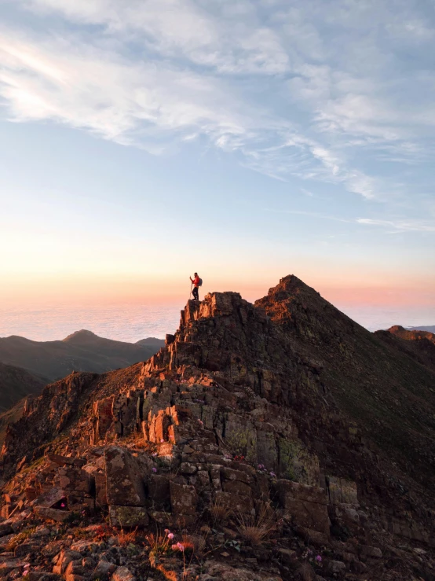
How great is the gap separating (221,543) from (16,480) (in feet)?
74.4

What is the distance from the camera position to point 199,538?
816 centimetres

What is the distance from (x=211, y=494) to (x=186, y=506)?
3.34 feet

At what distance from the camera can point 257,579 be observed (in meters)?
7.21

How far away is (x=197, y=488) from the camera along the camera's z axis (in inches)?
391

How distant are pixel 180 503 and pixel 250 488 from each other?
257 cm

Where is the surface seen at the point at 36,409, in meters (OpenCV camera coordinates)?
(-23.34, 15.29, 48.03)

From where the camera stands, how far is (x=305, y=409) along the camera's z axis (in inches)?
1228

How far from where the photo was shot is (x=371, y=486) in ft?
85.7

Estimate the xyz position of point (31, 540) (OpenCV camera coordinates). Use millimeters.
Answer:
(-4043, 5436, 8109)

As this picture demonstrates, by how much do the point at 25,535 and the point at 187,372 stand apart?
723 inches

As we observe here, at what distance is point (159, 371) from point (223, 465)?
1896 centimetres

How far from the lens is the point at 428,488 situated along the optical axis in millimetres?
30250

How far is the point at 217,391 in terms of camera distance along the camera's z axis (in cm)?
2075

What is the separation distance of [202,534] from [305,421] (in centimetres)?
2289

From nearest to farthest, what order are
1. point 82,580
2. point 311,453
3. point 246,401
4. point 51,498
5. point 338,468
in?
1. point 82,580
2. point 51,498
3. point 311,453
4. point 246,401
5. point 338,468

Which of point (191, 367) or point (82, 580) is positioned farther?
point (191, 367)

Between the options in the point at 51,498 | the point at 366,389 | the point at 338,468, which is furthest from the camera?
the point at 366,389

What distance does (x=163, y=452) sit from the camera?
11594mm

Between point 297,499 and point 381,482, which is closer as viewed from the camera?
point 297,499

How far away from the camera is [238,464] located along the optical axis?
11.6 m

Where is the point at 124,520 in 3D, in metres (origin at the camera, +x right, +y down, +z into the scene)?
(-2.08, 5.15, 8.34)

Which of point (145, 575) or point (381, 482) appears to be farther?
point (381, 482)
